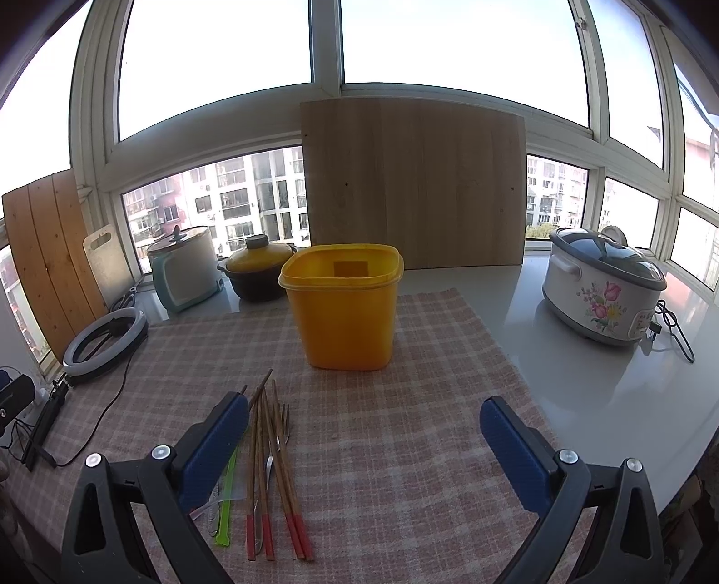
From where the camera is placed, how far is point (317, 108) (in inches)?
20.09

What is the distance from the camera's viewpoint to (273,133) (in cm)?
54.7

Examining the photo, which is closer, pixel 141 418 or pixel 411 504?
pixel 411 504

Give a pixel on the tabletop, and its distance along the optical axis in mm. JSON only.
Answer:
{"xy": [405, 452], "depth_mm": 253}

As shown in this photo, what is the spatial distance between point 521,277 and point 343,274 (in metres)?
0.466

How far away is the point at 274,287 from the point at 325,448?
0.358m

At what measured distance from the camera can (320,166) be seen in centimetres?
56.1

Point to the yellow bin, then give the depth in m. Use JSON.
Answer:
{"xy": [344, 306], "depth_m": 0.309}

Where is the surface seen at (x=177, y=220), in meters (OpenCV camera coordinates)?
(-0.533, -0.222, 0.676)

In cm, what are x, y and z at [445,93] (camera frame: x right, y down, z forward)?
(22.0, -52.3, 56.9)

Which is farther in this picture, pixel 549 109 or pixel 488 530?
pixel 549 109

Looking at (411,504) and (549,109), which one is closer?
(411,504)

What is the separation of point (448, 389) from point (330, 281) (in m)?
0.199

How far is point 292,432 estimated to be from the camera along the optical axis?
283mm

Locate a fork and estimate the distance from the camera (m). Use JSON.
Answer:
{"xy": [284, 420], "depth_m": 0.298}

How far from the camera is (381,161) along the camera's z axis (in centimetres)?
56.6

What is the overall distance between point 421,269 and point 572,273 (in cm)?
36.2

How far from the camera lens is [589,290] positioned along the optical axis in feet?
1.130

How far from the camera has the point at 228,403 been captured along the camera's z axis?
0.090 m

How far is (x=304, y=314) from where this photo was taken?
326mm
